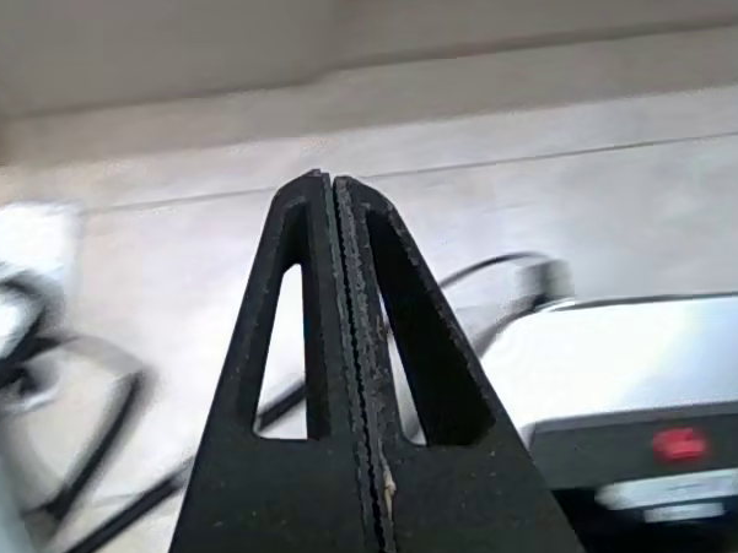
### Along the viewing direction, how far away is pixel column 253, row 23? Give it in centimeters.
75.6 centimeters.

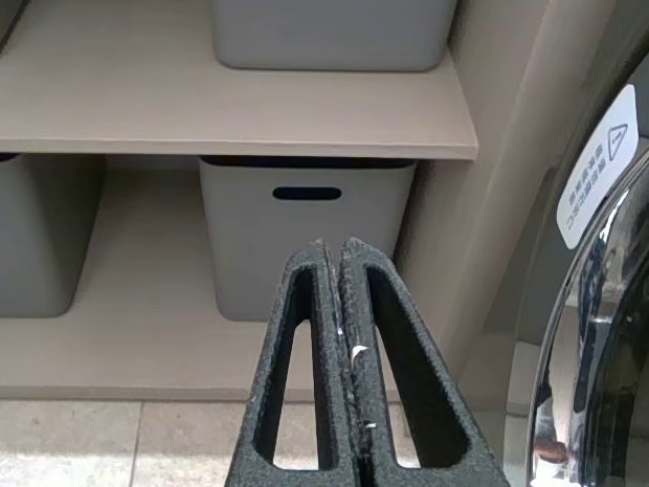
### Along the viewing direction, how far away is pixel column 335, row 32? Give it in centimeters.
66.0 centimeters.

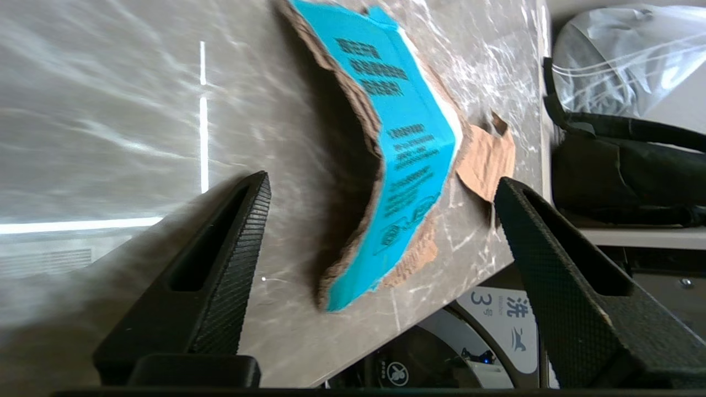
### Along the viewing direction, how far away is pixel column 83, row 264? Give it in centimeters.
9.4 centimeters.

